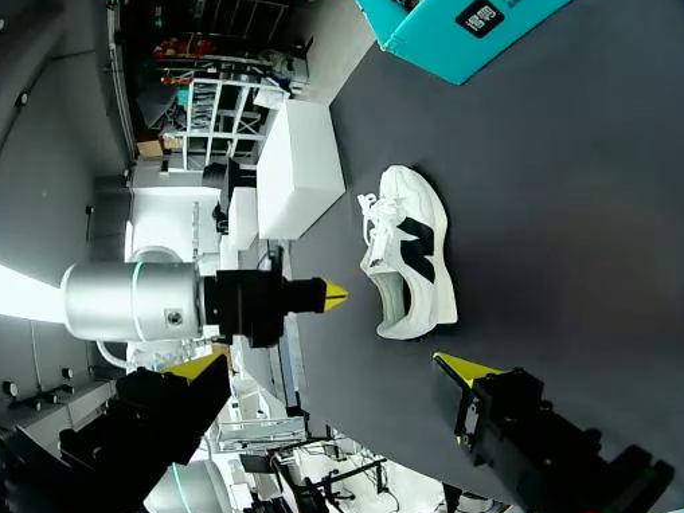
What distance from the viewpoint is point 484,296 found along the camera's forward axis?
1.197 feet

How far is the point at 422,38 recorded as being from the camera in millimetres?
275

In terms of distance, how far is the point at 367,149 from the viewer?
2.007 ft

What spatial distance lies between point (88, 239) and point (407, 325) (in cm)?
557.5

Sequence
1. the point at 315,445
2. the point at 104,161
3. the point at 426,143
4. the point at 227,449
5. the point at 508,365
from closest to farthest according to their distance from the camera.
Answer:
1. the point at 508,365
2. the point at 426,143
3. the point at 227,449
4. the point at 315,445
5. the point at 104,161

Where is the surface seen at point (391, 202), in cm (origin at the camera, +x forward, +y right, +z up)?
(43.2, 7.8, 8.5)

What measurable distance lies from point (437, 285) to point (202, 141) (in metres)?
5.043

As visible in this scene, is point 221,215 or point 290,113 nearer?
point 290,113

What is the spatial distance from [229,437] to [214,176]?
4050 millimetres

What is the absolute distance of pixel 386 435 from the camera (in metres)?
0.558

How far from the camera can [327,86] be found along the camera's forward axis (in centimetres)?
248.7

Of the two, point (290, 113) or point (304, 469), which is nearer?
point (290, 113)

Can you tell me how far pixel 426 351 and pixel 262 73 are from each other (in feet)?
11.499

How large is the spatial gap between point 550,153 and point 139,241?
5.324 metres

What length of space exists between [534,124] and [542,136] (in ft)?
0.068

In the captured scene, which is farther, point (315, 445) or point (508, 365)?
point (315, 445)

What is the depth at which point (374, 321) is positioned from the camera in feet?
1.997

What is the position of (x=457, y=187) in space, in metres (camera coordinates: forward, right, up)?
(0.402, 0.179, 0.106)

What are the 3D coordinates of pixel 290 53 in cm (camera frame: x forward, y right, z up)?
(297.7, -64.5, 269.0)

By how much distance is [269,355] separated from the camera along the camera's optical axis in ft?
5.011

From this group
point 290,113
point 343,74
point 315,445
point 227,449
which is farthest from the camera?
point 343,74

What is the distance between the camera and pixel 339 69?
2251 mm

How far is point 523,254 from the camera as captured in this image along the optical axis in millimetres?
309
